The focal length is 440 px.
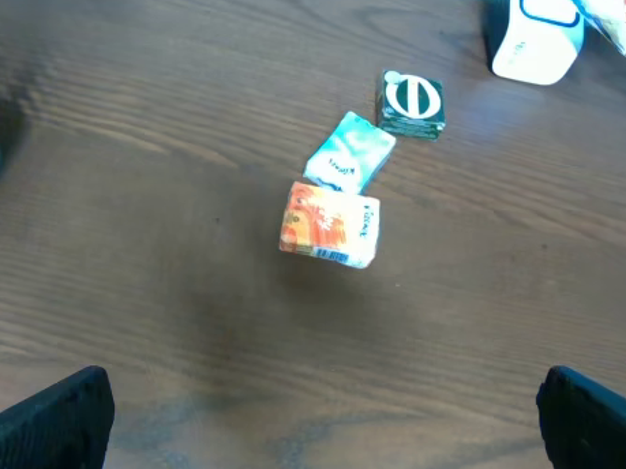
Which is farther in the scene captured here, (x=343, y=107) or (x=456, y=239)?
(x=343, y=107)

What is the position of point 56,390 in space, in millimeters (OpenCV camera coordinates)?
(-48, 29, 83)

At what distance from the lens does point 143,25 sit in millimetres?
446

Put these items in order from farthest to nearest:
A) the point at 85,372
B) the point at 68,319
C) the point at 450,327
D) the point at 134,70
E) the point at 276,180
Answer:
the point at 134,70
the point at 276,180
the point at 450,327
the point at 68,319
the point at 85,372

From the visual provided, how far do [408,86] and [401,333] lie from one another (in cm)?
24.3

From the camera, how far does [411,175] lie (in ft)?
1.368

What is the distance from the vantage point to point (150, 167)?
37.2 cm

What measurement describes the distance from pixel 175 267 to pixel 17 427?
0.270 meters

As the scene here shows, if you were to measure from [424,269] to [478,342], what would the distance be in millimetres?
72

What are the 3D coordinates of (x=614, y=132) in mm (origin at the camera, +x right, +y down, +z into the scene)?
(346, -117, 497)

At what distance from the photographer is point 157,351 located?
307 millimetres

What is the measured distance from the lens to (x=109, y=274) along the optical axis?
0.326 metres

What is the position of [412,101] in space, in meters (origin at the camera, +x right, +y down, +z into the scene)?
(0.097, -0.129, 0.428)

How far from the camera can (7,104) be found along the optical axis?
1.233 feet

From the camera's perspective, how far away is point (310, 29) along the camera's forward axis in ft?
1.594

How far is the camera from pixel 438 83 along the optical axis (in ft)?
1.461

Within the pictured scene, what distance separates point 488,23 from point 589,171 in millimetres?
227

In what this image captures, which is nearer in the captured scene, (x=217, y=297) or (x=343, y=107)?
(x=217, y=297)

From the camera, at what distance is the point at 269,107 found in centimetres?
42.5

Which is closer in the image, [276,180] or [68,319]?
[68,319]

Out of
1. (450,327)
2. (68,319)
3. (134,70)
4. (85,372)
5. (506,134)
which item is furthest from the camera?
(506,134)

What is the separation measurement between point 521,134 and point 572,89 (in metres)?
0.119

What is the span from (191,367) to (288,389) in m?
0.069
